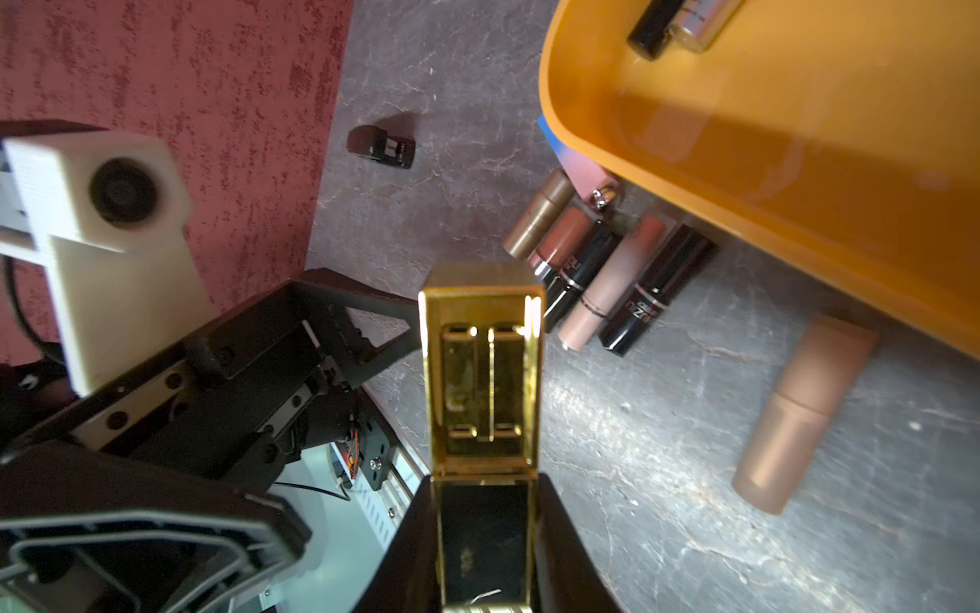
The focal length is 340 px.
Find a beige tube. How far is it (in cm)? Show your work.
Location: (835, 348)
Opposite edges: (750, 503), (848, 323)
Size in pixels = √((848 - 750)² + (503 - 323)²) = 205 px
Real size ≈ 8.4 cm
Distance from the camera = focal length · real size / size in pixels = 340 · 8.4 / 205 = 13.9 cm
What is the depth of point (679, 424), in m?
0.193
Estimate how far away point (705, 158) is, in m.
0.183
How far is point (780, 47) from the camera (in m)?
0.162
